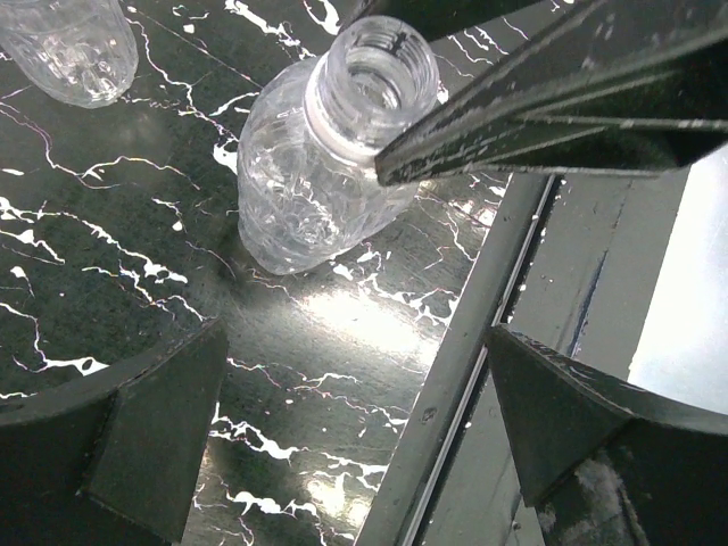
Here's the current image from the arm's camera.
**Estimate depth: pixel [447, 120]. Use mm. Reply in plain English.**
Seen from the camera, pixel [447, 120] lies at a depth of 97 mm.

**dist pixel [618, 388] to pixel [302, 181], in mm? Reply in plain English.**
The Euclidean distance from pixel [618, 388] to pixel [302, 181] measures 99 mm.

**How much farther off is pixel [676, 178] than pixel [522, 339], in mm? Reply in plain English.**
The difference in camera distance, pixel [676, 178] minus pixel [522, 339], is 280 mm.

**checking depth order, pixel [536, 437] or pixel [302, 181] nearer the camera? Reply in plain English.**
Between pixel [536, 437] and pixel [302, 181], the one closer to the camera is pixel [536, 437].

